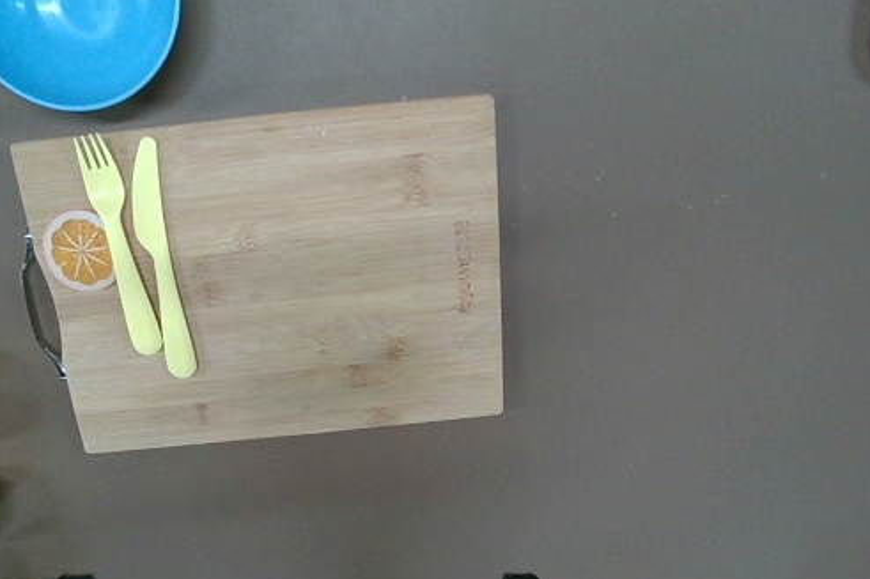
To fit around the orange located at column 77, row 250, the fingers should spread 4.6 cm.
